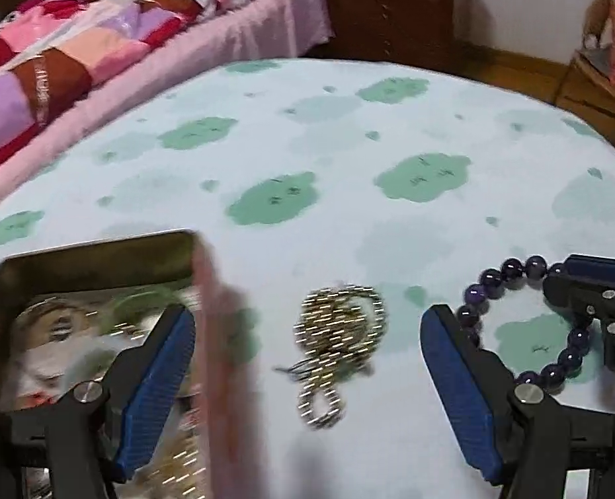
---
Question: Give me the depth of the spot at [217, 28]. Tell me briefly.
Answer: Its depth is about 104.8 centimeters.

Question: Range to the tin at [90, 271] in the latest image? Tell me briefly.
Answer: The depth is 22.5 centimeters.

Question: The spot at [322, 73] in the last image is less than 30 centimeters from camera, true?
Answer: no

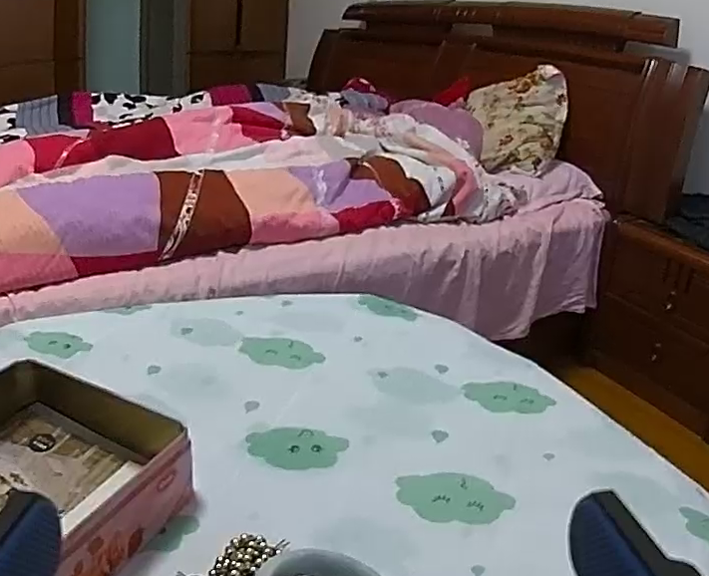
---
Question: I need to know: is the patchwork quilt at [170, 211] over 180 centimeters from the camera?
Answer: no

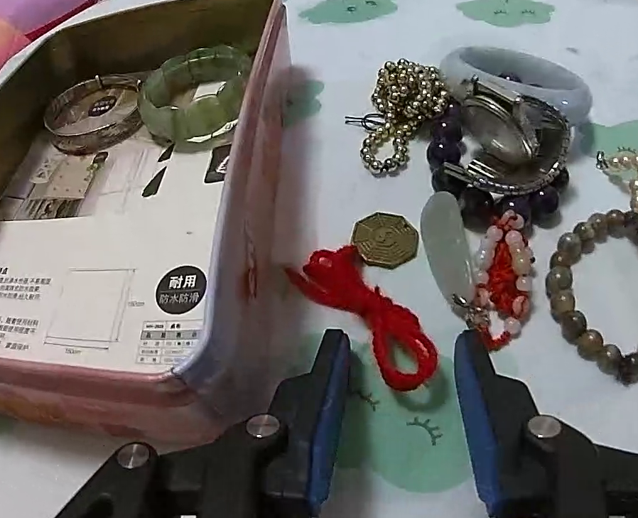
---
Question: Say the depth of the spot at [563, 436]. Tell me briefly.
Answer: I'd say 6.9 centimeters.

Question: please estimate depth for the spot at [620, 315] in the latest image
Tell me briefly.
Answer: Somewhere near 11.9 centimeters.

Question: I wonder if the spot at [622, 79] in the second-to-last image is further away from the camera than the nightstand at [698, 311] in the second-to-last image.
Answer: yes

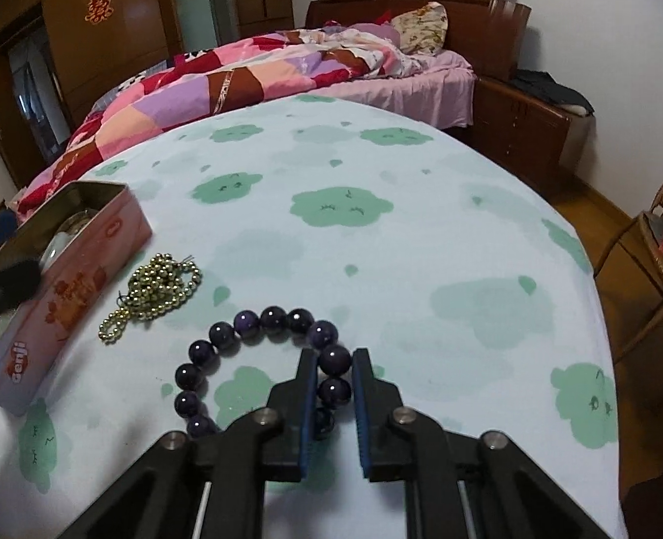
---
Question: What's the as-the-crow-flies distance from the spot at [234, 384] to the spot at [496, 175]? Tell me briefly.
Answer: ~24.3 centimeters

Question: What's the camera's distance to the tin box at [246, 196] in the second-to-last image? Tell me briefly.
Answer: Around 11.7 centimeters.

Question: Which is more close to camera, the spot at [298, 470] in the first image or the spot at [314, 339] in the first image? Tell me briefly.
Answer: The spot at [298, 470] in the first image sits closer.

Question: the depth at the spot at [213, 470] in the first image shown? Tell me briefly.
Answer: It's about 13.4 centimeters away.

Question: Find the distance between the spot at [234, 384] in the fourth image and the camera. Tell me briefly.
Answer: Looks like 13.0 centimeters.

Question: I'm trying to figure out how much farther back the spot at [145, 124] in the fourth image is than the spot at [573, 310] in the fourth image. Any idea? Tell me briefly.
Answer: Depth difference is 57.8 centimeters.

